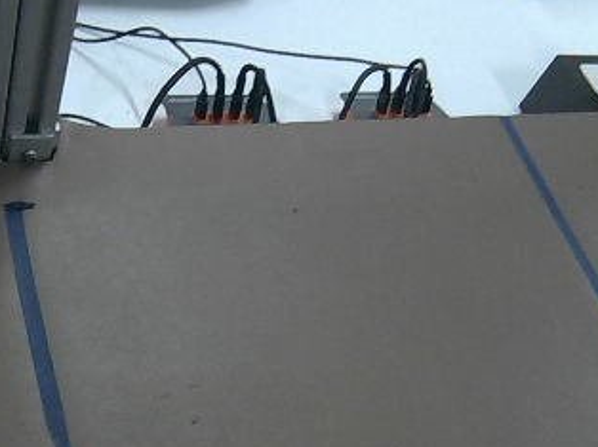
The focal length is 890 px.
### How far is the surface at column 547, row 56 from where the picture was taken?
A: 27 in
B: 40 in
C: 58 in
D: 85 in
B

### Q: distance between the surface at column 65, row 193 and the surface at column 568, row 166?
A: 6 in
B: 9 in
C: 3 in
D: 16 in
D

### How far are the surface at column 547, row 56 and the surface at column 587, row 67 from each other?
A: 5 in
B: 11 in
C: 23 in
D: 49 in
A

